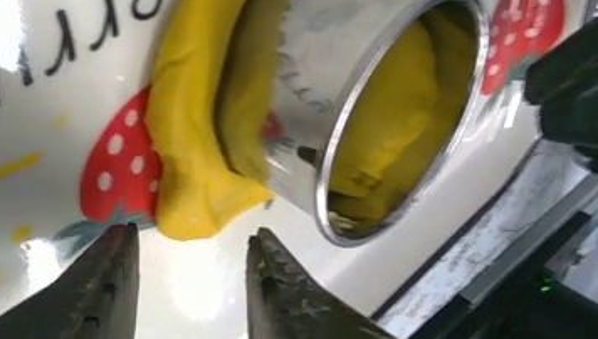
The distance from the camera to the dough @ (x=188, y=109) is 14.4 cm.
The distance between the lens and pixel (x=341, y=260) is 25.5 cm.
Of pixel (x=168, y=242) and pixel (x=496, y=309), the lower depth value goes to pixel (x=168, y=242).
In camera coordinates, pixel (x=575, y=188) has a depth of 49.7 cm.
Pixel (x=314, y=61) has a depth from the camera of 14.4 cm.
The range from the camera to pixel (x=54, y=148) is 12.9 cm.
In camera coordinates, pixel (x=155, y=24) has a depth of 13.6 cm.
